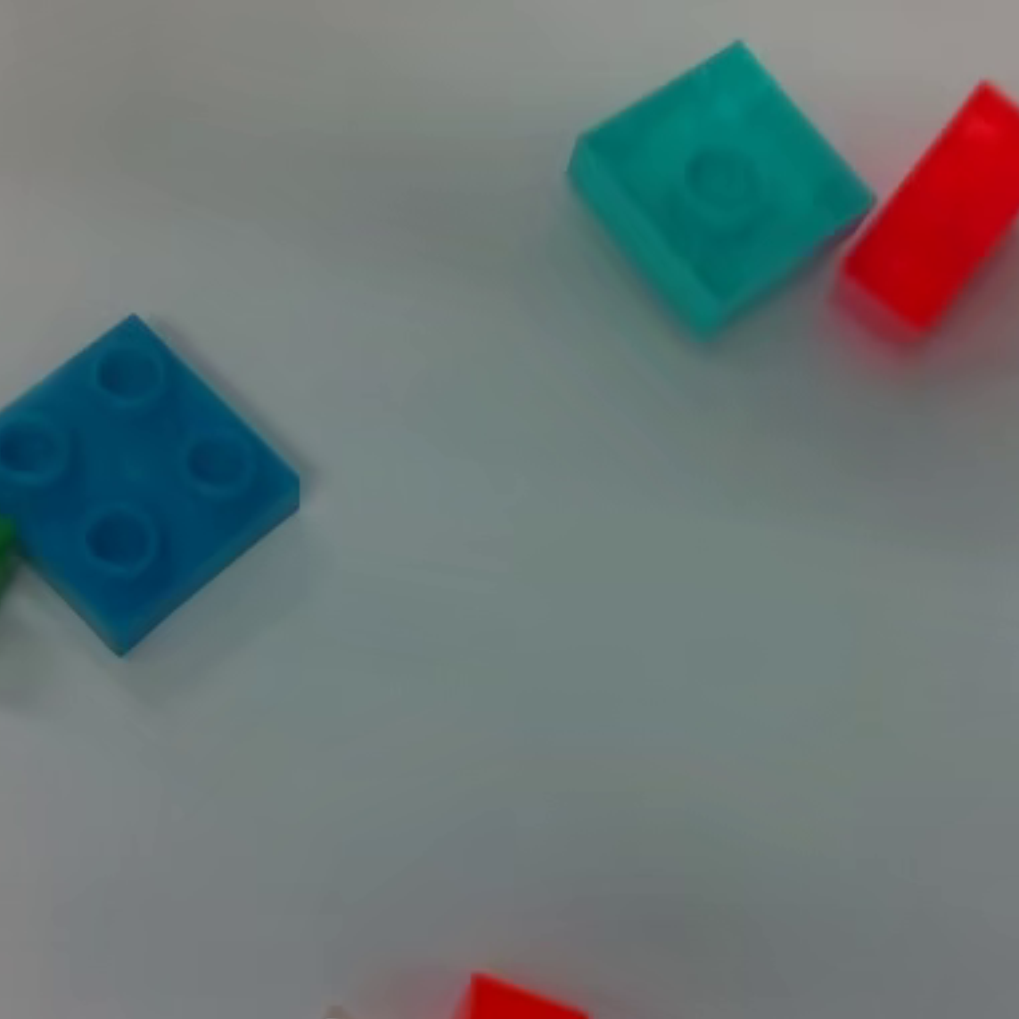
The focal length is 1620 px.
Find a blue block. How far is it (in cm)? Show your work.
Position in the image: (129, 480)
Endpoints: (38, 389), (216, 574)
Size in the image = sqrt((216 - 38)^2 + (574 - 389)^2) = 257 px
True size: about 3.1 cm
Distance = focal length * true size / size in the image = 1620 * 3.1 / 257 = 19.5 cm
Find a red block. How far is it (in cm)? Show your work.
Position in the image: (990, 159)
Endpoints: (913, 175), (997, 241)
Size in the image = sqrt((997 - 913)^2 + (241 - 175)^2) = 107 px
True size: about 1.5 cm
Distance = focal length * true size / size in the image = 1620 * 1.5 / 107 = 22.7 cm
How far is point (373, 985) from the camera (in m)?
0.197
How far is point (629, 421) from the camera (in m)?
0.229
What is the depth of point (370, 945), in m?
0.199
